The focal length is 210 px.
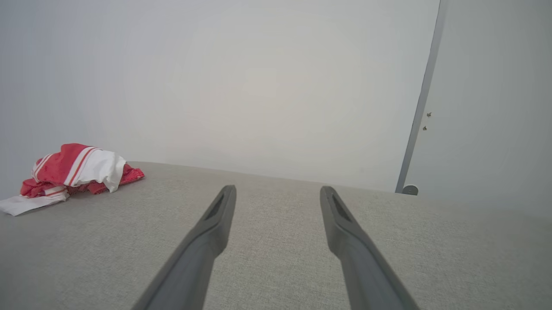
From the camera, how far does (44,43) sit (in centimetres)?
76.4

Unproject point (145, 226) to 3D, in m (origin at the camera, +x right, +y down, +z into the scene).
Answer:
(-0.197, 0.108, 0.323)

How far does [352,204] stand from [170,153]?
681 mm

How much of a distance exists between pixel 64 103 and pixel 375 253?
4.047ft

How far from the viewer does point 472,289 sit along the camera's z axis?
0.742ft

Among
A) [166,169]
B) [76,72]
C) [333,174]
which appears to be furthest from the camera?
[76,72]

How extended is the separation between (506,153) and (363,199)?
1.594 ft

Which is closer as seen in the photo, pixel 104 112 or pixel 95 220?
pixel 95 220

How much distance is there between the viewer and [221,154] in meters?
0.741

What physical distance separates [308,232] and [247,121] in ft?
1.440

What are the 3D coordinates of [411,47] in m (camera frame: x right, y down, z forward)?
(0.305, -0.243, 0.476)

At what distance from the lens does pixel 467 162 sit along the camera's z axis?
59.0cm

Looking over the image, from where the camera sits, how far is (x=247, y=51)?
580 mm

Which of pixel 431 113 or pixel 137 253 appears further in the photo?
pixel 431 113

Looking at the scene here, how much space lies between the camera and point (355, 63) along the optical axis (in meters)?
0.520

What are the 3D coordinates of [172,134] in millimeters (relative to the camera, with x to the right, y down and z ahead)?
(-367, -73, 765)

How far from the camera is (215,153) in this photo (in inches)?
29.30

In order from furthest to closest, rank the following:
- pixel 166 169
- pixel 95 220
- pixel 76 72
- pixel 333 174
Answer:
pixel 76 72, pixel 333 174, pixel 166 169, pixel 95 220

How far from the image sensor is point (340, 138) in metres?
0.604

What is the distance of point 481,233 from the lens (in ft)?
1.016

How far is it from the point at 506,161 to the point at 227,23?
32.90 inches

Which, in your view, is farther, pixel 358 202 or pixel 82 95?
pixel 82 95

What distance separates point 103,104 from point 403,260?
40.73 inches
